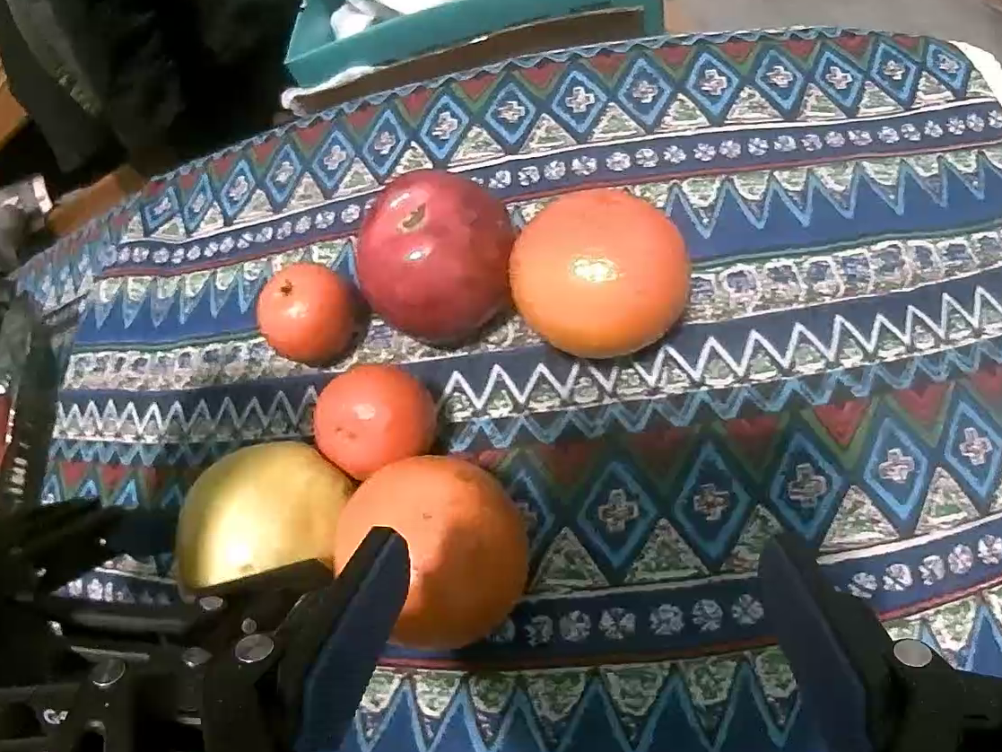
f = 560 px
(1) Would choosing the dark red apple seen at (432, 255) be an error if the request was for whichever of the dark red apple seen at (432, 255) and the yellow-green fruit seen at (268, 506) is further right in the image?
Solution: no
(2) To push the yellow-green fruit seen at (268, 506) off the nearer of the photo's left and right edges, which side of it do I poke, right or left?
Solution: right
(3) If a cover slid in from the right edge of the image, would the big round orange seen at (602, 263) be hidden before or after the dark red apple seen at (432, 255)?
Solution: before
